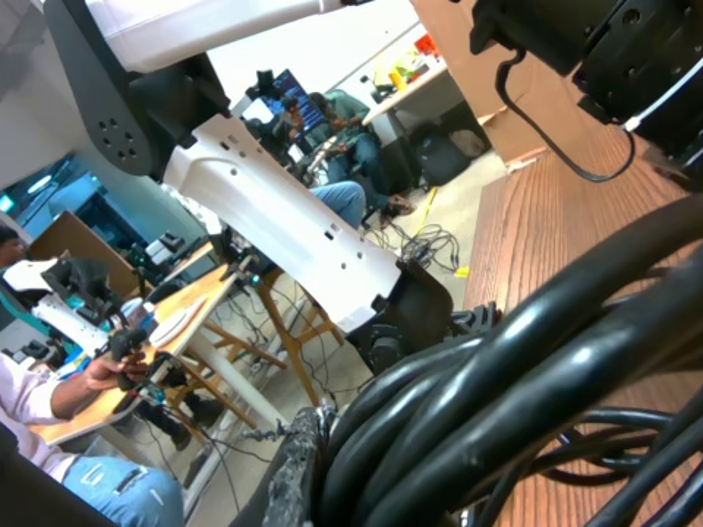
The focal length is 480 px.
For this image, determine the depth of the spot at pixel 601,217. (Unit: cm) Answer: Somewhere near 59.2cm.
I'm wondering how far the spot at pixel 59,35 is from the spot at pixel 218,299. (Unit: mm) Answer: About 1382mm, straight-line.
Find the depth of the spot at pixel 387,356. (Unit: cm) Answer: It's roughly 38.0cm from the lens.
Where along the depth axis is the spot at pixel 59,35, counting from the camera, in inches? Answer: I'd say 12.4in.
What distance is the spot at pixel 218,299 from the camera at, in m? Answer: That's 1.645m.
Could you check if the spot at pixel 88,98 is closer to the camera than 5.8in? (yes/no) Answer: no
